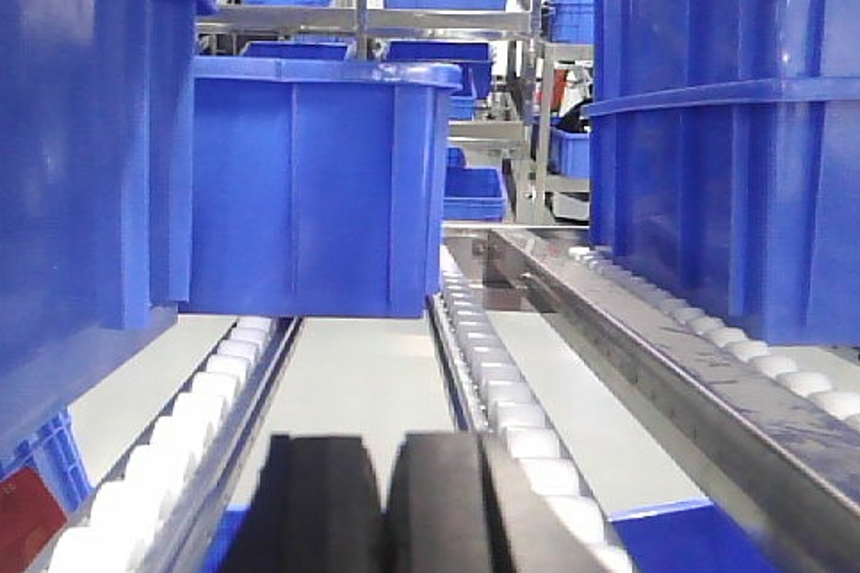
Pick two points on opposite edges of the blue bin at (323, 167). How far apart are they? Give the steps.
Actual size ≈ 16.7 cm
Endpoints: (316, 314), (328, 63)
Apparent size = √((328 − 316)² + (314 − 63)²) = 251 px
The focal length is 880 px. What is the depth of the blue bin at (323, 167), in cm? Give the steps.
Distance from the camera = focal length × actual size ÷ apparent size = 880 × 16.7 ÷ 251 = 58.5 cm
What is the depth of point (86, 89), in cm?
30.4
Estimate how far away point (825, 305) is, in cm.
57.5
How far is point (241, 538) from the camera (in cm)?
9.3
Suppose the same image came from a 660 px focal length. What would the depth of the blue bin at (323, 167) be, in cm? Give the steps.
Distance from the camera = focal length × actual size ÷ apparent size = 660 × 16.7 ÷ 251 = 43.9 cm
